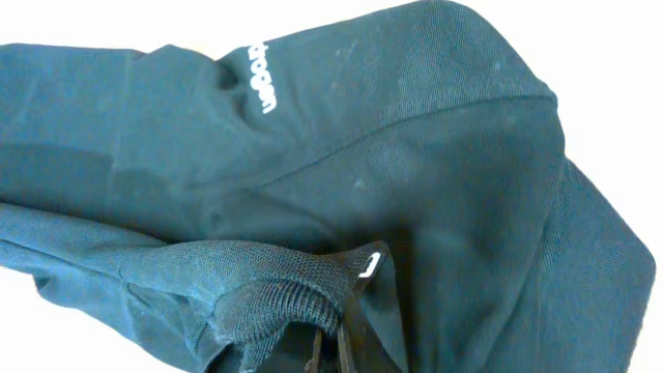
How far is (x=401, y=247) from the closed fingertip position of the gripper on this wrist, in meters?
0.091

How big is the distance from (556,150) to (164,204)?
0.231 m

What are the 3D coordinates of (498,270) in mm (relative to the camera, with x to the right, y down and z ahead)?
(84, 43, 166)

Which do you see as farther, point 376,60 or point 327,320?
point 376,60

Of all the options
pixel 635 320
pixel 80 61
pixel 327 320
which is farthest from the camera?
pixel 80 61

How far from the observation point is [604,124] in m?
0.164

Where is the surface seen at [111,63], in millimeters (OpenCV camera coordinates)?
(-157, -88, 241)

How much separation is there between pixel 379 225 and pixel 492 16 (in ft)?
0.425

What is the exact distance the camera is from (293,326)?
0.227 feet

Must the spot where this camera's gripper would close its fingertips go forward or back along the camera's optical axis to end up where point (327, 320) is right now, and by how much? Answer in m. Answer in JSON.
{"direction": "back", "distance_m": 0.021}

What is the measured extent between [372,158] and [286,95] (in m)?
0.066

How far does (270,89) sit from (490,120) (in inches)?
4.95

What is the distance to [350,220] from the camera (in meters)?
0.184

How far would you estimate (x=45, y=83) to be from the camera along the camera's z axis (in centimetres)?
24.8

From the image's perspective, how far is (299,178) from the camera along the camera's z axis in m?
0.194

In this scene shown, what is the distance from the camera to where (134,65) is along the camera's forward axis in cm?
23.6

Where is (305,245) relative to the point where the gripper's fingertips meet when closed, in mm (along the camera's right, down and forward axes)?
(-13, -1, 95)

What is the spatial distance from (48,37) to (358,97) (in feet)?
0.936

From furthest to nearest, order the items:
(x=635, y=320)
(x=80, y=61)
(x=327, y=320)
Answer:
1. (x=80, y=61)
2. (x=635, y=320)
3. (x=327, y=320)

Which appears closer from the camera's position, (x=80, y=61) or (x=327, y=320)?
(x=327, y=320)

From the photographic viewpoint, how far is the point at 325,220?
0.616 feet

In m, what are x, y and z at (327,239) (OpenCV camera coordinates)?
(0.000, 0.031, 0.187)

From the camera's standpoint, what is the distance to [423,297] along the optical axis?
0.171 meters

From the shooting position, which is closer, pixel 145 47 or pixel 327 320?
pixel 327 320

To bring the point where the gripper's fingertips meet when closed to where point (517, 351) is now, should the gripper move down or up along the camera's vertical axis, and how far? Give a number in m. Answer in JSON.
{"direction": "down", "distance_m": 0.046}

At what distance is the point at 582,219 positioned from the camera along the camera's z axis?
6.45 inches

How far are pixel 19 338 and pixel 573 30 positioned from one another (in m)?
0.446
